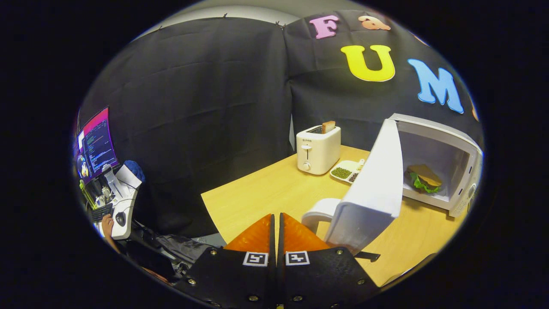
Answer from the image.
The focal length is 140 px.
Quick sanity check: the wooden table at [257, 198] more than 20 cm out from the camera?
Yes

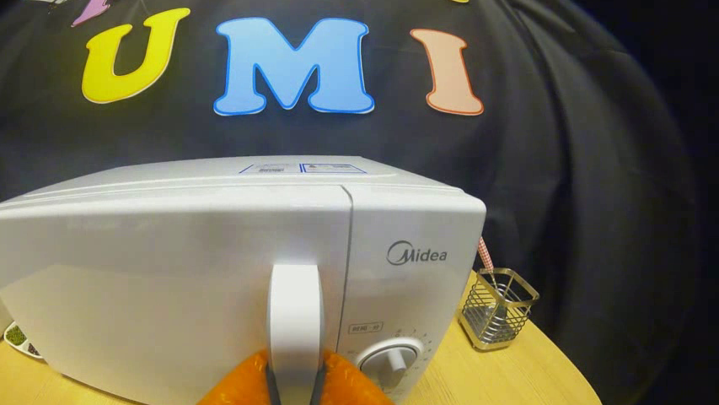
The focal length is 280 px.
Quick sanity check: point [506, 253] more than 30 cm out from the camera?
Yes

